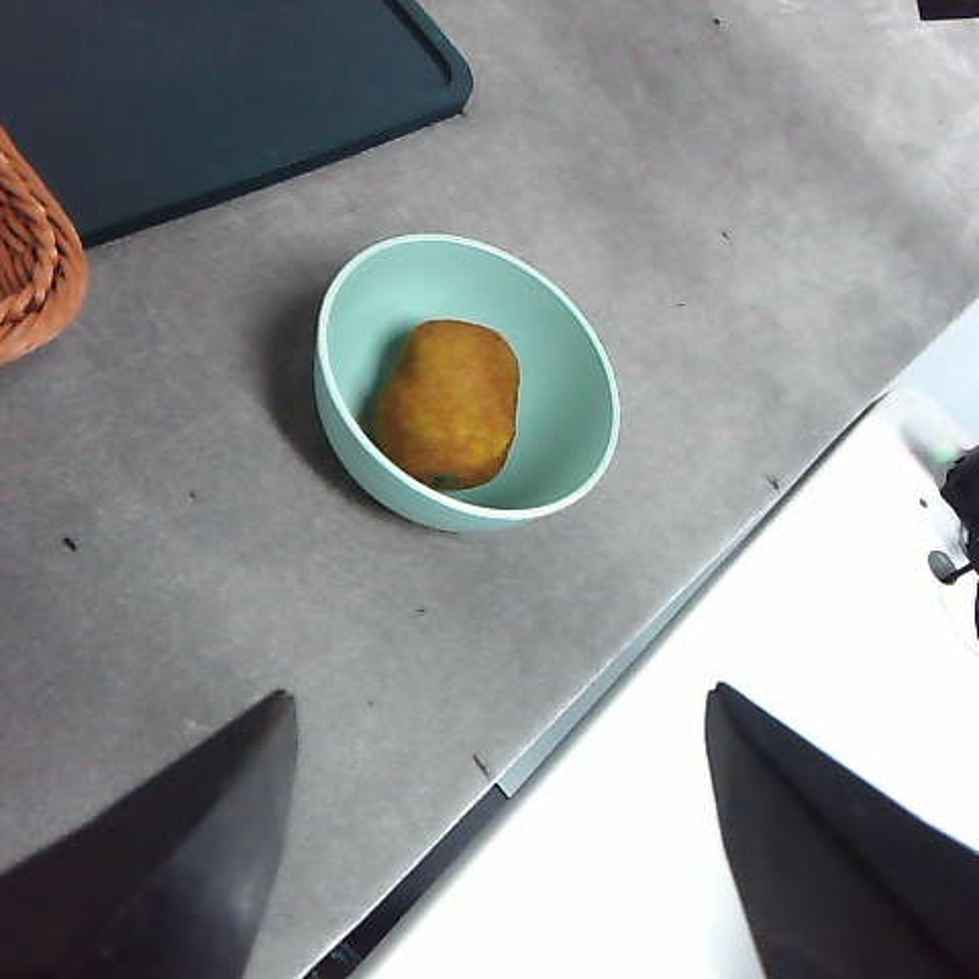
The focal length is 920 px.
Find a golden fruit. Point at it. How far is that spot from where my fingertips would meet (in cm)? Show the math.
Where the fingertips would meet: pixel (511, 713), depth ≈ 12.3 cm
Golden fruit: pixel (445, 400), depth ≈ 33.8 cm
Ahead = object depth − fingertip depth = 33.8 − 12.3 = 21.5 cm
Right of the fingertips ≈ -2.3 cm
Down from the fingertips ≈ -6.3 cm
Distance = √(ahead² + right² + down²) = √(21.5² + (-2.3)² + (-6.3)²) = 22.5 cm
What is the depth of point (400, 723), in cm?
32.7
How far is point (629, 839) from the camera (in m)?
0.346
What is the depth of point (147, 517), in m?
0.319
